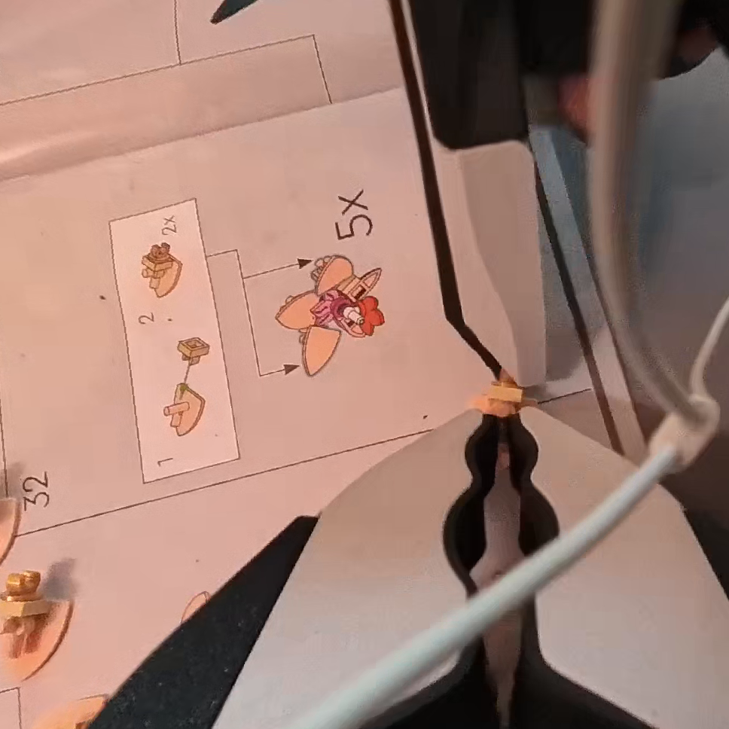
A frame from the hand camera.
Measure how far pixel (442,540) and the open instruction booklet at pixel (108,219) are from each other. Roughly 14.7 centimeters.
Measure how far pixel (346,149) and pixel (697,389) are from each other. Roughly 11.5 centimeters.
Measure how far pixel (571,487) and pixel (242,278) are from each other. Roughly 11.3 centimeters.
Measure how far pixel (340,17) and pixel (684,24) are from each other. Roughly 11.5 centimeters.
the depth at the open instruction booklet at pixel (108,219)? Roughly 19.5 centimeters.
